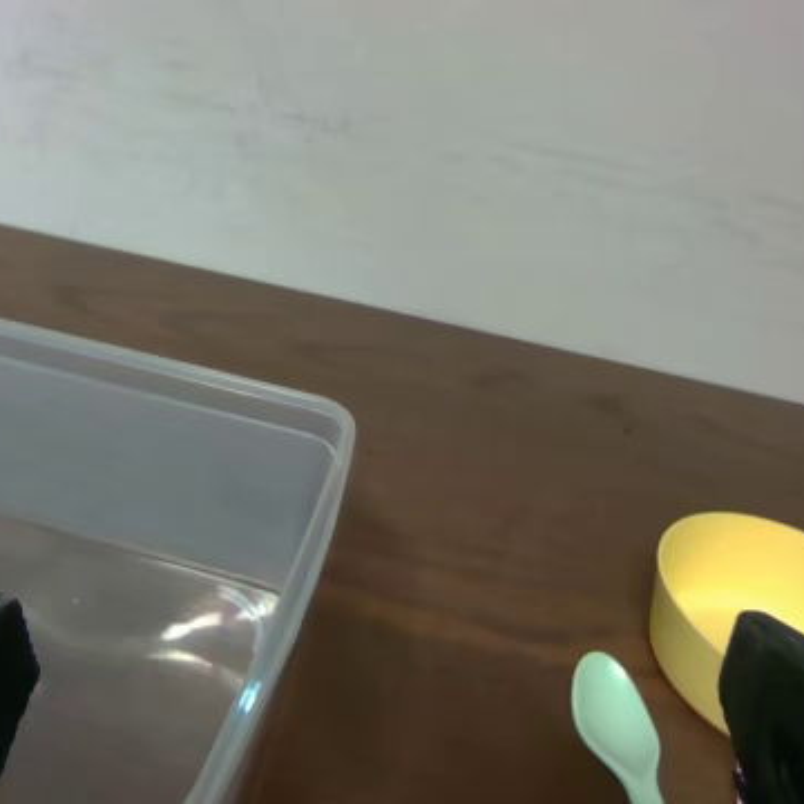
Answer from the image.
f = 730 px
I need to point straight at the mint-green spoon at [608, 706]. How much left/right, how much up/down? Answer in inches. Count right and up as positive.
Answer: (+3.8, -6.5)
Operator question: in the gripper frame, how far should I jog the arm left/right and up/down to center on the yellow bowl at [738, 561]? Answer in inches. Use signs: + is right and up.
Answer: (+7.2, -6.0)
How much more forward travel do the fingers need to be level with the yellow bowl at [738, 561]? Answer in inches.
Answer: 8.8
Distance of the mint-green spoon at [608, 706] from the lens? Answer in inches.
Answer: 11.6
